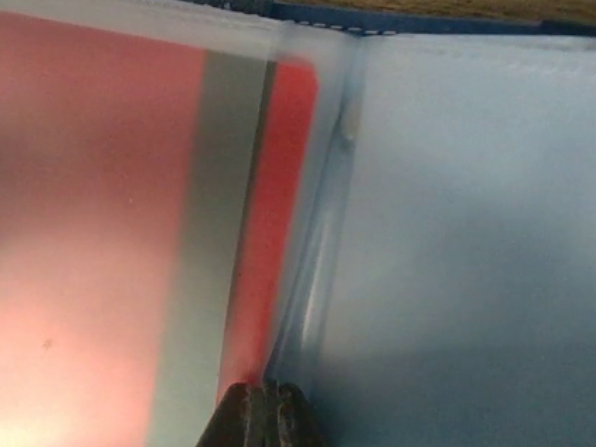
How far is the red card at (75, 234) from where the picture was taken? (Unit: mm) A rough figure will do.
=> 91 mm.
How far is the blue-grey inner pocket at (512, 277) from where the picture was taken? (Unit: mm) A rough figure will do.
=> 74 mm.
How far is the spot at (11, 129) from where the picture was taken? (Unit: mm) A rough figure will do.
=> 88 mm.
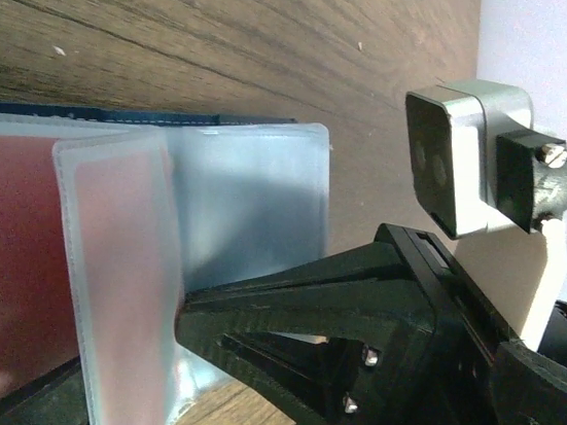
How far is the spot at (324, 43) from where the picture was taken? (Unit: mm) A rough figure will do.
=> 224 mm.
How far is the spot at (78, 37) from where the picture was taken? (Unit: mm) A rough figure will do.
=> 114 mm.
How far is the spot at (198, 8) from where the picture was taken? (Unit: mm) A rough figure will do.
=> 148 mm.
